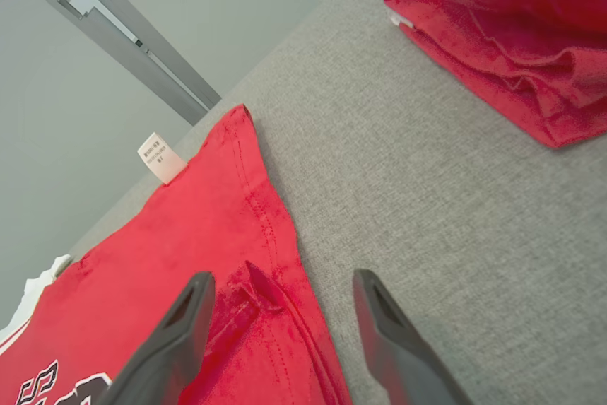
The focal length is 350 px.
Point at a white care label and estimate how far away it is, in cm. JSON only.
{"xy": [166, 165], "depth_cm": 25.6}
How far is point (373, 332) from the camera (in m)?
0.09
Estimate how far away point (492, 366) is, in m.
0.11
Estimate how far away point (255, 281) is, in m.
0.15
